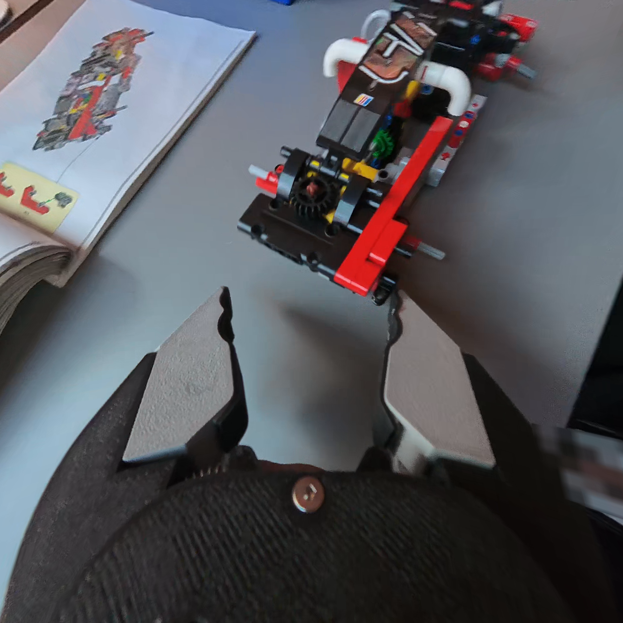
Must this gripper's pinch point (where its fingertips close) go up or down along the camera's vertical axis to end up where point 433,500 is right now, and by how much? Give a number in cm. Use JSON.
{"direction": "down", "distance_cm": 5.0}

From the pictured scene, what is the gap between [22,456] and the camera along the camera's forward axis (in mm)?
150

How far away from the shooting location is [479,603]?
0.038 meters

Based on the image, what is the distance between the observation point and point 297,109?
0.208 meters

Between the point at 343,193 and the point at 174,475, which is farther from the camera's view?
the point at 343,193

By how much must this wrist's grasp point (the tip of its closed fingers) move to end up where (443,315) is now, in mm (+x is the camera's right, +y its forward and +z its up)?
(76, -2, -17)

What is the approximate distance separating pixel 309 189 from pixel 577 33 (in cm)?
26.9

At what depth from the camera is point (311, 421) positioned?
0.141 meters

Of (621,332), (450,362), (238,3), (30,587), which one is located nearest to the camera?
(30,587)

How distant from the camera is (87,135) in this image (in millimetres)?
217

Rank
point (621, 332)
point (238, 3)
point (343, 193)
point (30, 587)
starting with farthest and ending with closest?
point (238, 3) → point (621, 332) → point (343, 193) → point (30, 587)

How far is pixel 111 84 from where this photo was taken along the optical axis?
0.235 metres

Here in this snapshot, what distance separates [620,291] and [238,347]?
0.882 feet

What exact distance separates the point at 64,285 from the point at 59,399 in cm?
7.7

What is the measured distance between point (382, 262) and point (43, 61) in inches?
15.49

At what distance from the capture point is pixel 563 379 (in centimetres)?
13.5

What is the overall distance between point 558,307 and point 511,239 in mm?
46

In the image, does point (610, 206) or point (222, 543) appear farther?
point (610, 206)

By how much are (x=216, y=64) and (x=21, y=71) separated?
0.679ft

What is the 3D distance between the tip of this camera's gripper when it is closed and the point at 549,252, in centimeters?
14.2

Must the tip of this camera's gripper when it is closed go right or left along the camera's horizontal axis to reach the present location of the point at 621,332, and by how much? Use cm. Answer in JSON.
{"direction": "right", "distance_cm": 20.3}

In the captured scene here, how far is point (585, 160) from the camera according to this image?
0.169 meters

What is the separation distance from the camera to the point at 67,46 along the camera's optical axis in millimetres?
258

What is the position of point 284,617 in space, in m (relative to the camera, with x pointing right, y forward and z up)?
(-0.004, 0.037, -0.043)

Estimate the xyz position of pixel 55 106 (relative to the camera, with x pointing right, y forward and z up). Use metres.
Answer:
(-0.227, 0.232, 0.182)

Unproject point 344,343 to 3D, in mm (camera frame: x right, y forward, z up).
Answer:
(19, 152, -19)

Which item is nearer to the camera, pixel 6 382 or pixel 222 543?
pixel 222 543
